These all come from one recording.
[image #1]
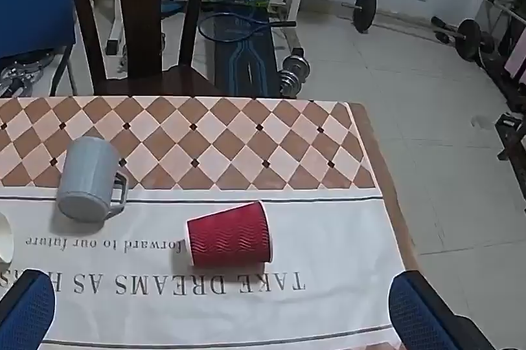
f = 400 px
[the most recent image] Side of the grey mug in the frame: left.
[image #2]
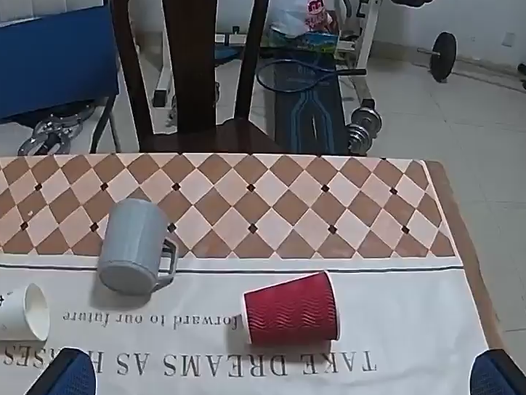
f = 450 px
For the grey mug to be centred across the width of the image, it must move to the right.
